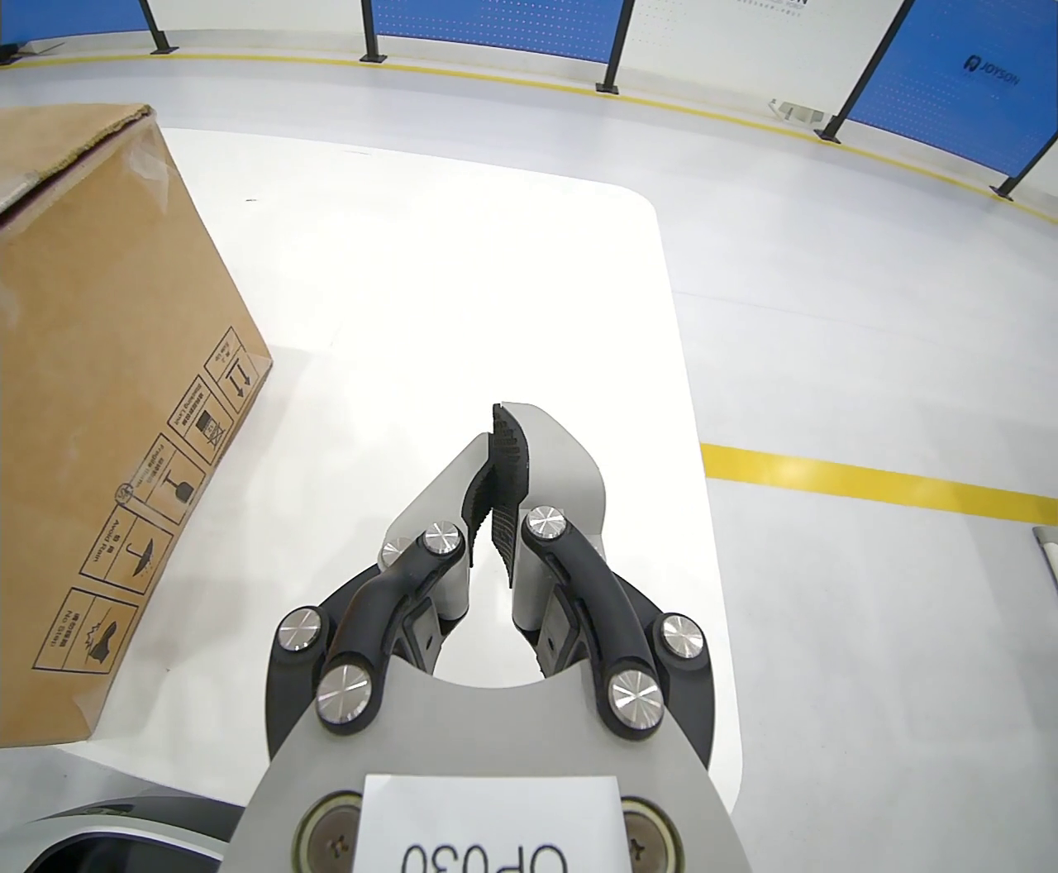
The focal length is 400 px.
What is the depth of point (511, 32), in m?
2.066
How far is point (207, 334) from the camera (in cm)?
22.5
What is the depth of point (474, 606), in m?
0.214
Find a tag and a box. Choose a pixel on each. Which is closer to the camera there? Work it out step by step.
Tag: pixel (491, 827), depth ≈ 4.7 cm
Box: pixel (100, 331), depth ≈ 16.0 cm
Depths: 4.7 < 16.0
Closer: tag
